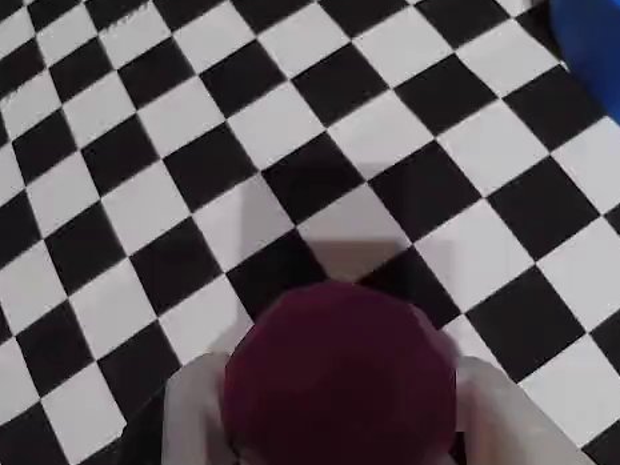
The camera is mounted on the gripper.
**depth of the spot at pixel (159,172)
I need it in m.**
That's 0.193 m.

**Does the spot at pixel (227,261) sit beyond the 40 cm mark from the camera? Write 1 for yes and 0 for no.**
0

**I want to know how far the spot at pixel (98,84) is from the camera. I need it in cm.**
The depth is 21.2 cm.

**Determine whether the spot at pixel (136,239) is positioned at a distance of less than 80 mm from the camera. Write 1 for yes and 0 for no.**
0

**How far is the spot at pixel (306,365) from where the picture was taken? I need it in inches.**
Its depth is about 4.2 in.

